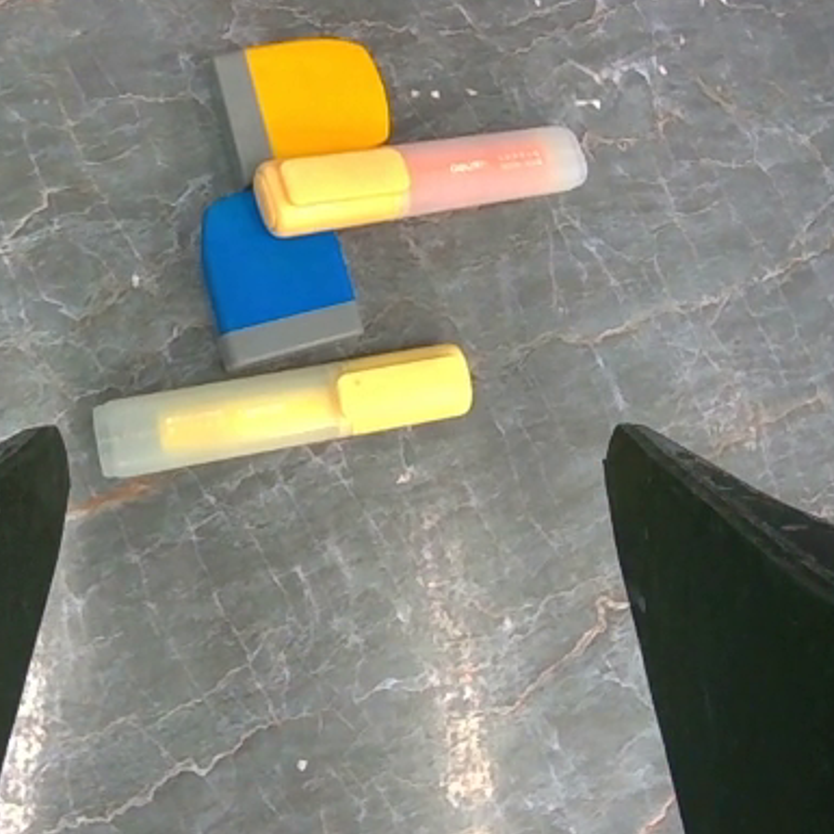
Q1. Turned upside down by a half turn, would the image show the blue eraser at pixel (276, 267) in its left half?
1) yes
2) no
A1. 2

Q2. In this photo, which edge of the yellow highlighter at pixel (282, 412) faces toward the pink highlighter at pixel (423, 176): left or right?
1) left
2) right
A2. 2

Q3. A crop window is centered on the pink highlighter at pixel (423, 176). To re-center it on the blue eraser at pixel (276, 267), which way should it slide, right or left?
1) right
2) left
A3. 2

